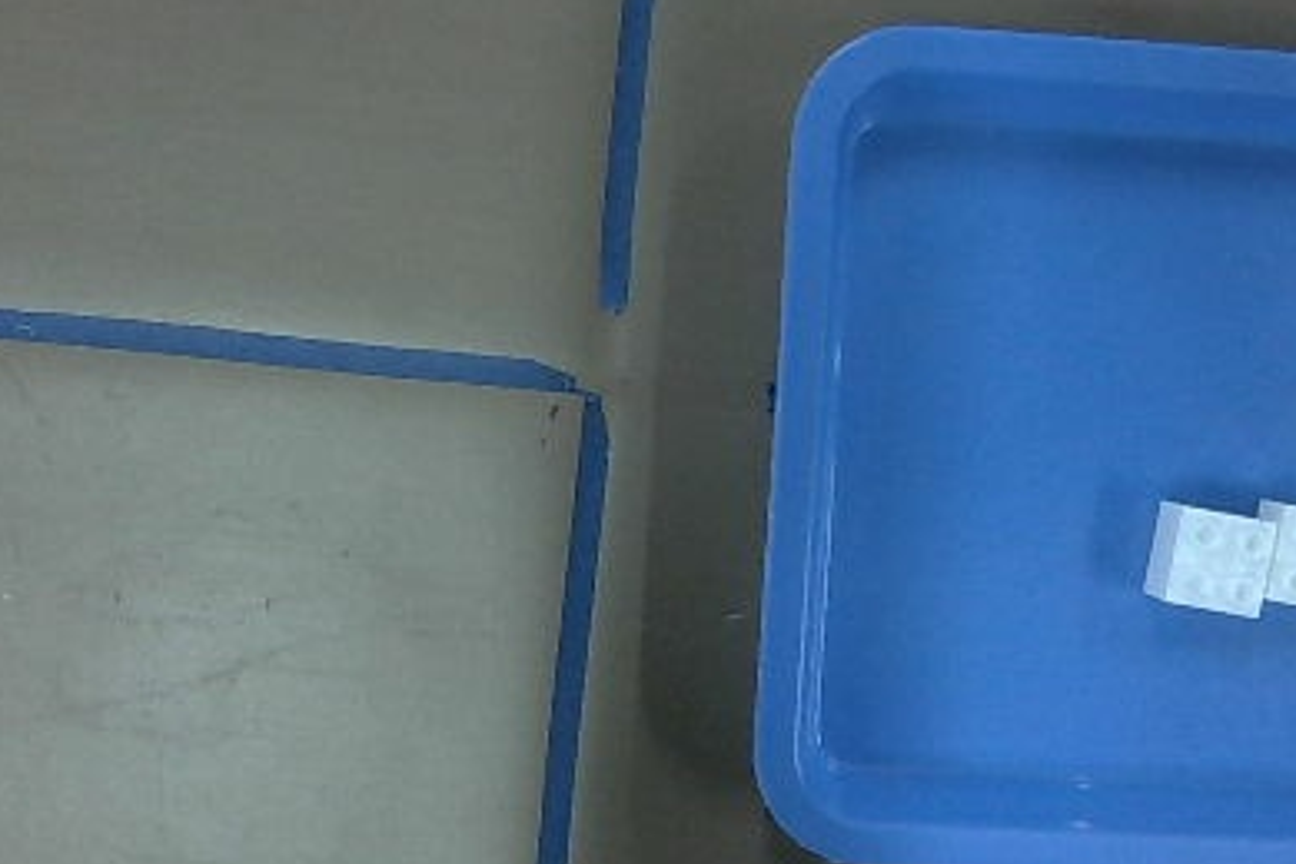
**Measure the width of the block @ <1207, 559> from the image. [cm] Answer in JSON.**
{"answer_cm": 4}

